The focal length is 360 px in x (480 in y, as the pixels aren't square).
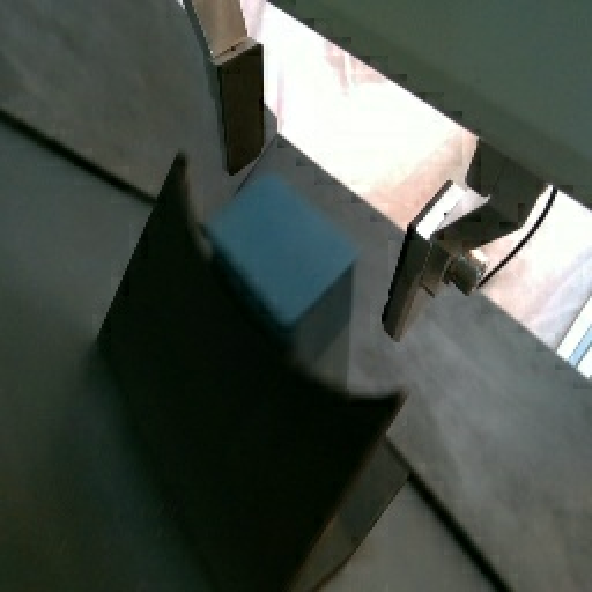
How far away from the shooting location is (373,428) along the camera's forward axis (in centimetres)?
9.5

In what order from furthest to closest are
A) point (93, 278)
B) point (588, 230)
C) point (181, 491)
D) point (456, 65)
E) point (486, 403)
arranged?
point (588, 230) → point (486, 403) → point (93, 278) → point (181, 491) → point (456, 65)

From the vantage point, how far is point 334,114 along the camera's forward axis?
68.5 centimetres

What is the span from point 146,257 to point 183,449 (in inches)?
2.54

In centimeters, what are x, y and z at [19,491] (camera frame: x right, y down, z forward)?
(-7.3, 3.9, 9.8)

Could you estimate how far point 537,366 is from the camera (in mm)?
358

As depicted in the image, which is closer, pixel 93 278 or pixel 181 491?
pixel 181 491

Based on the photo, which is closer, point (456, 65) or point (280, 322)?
point (456, 65)

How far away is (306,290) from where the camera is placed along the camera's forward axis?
4.48 inches

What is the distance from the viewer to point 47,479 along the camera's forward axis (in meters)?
0.105

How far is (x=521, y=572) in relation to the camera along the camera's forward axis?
25.9cm

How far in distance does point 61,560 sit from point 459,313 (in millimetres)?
389

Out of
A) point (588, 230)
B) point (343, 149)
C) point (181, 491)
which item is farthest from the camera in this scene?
point (343, 149)

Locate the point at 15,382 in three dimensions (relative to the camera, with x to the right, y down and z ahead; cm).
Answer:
(-9.2, 2.1, 12.1)

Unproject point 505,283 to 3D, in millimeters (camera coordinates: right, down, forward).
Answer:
(295, -16, 490)

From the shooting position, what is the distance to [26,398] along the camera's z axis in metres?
0.120

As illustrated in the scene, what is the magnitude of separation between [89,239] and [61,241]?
28 mm

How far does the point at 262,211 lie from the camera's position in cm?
13.3

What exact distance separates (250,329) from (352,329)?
26.7cm

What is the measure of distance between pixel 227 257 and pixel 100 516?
2.82 inches

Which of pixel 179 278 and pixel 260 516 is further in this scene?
pixel 179 278

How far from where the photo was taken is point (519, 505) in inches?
11.15

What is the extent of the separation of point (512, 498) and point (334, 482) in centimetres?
26.3
